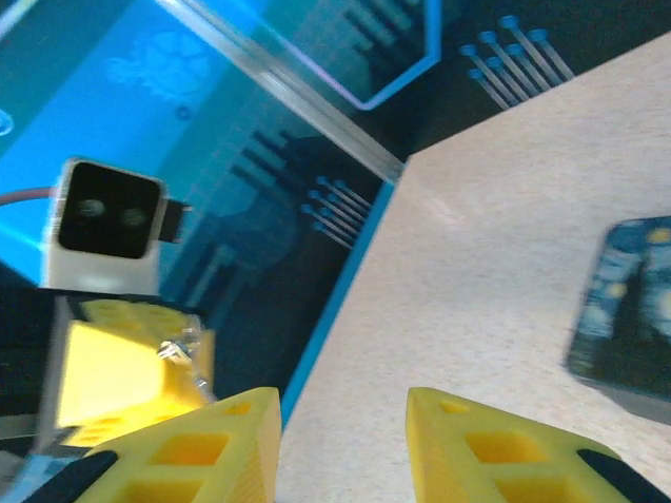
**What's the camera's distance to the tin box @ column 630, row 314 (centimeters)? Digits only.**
27.0

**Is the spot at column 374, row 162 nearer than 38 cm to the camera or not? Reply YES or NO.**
NO.

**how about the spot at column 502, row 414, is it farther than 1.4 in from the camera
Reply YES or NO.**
YES.

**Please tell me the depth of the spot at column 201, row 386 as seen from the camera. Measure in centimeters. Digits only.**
14.1

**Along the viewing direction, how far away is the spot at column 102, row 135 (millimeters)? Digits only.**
706

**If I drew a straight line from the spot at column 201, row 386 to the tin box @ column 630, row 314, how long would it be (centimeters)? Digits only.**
27.4

